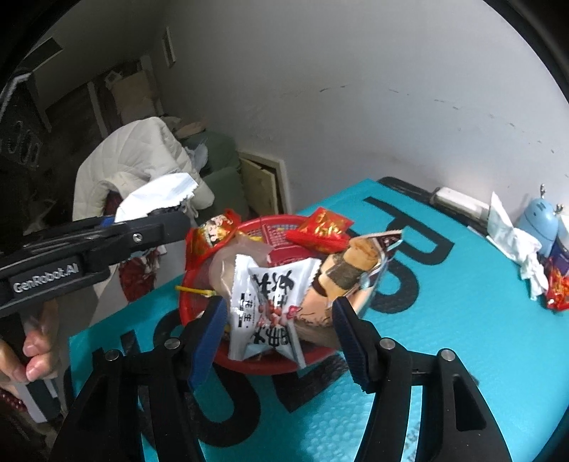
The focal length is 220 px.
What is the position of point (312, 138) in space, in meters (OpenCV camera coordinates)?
(0.097, -0.317, 0.606)

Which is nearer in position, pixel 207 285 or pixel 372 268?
pixel 372 268

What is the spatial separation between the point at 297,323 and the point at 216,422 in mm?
128

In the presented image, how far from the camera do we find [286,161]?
2.568 feet

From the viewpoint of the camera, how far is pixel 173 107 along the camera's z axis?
1.81 m

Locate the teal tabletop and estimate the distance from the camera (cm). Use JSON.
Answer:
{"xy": [444, 337], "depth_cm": 16.4}

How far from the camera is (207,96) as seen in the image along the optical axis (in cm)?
102.9

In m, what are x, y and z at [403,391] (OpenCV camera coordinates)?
(0.038, 0.046, 0.048)

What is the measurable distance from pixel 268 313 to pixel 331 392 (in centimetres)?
10.4

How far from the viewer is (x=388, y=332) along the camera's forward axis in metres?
0.19

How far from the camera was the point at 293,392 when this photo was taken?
161mm

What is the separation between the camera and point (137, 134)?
477 millimetres

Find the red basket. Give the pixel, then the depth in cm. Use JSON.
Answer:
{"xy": [263, 366], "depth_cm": 13.3}

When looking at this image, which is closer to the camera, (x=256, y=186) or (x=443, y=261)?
(x=443, y=261)

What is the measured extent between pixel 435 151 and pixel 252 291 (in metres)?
0.43

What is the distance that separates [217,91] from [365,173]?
91.7cm

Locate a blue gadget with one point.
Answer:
(540, 220)

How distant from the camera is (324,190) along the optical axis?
0.69 meters

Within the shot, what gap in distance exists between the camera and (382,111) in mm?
377

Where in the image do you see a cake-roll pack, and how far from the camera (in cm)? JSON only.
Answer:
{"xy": [349, 273], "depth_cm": 15.5}

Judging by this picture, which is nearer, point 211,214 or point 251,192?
point 211,214
